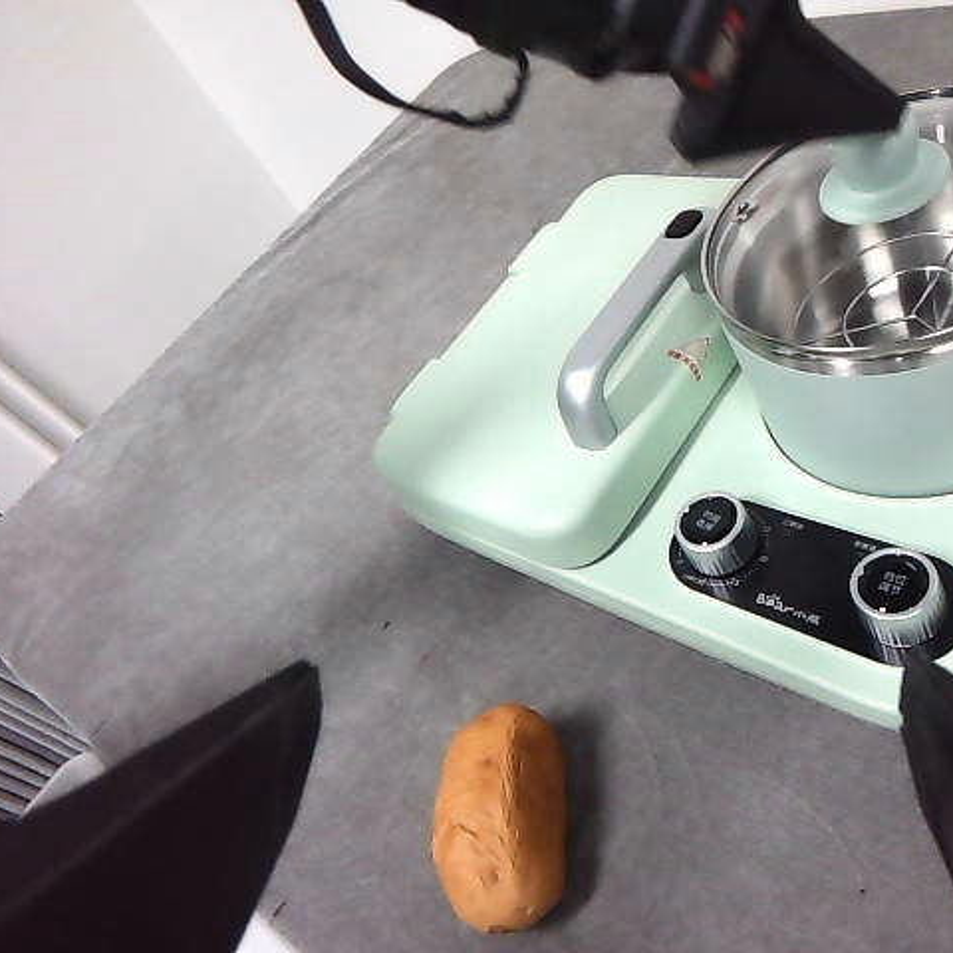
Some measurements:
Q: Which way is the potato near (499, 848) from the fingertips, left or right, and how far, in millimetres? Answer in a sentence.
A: The left-right offset of the potato near (499, 848) with respect to the end effector is 47 mm to the left.
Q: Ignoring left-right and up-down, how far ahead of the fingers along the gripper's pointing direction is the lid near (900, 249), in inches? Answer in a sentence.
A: Measured along the approach axis, the fingertips are short of the lid near (900, 249) by 11.4 in.
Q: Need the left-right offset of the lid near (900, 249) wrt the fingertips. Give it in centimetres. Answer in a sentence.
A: In the left-right direction, the lid near (900, 249) is displaced from the claw by 12.4 cm to the right.
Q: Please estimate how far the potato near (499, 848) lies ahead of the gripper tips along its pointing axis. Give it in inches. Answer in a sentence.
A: Ignoring sideways offset, the potato near (499, 848) is ahead of the fingertips along the gripper's axis by 7.4 in.
